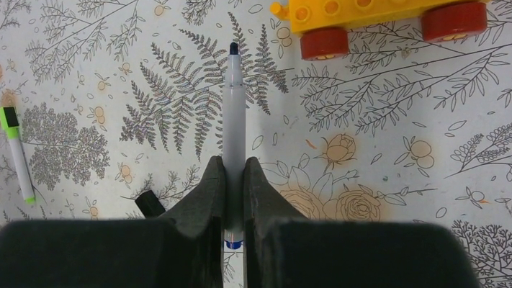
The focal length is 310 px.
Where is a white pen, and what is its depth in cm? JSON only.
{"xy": [8, 117], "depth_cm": 32.9}
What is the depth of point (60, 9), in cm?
29.7
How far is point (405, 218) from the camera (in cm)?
18.3
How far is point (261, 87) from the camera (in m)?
0.216
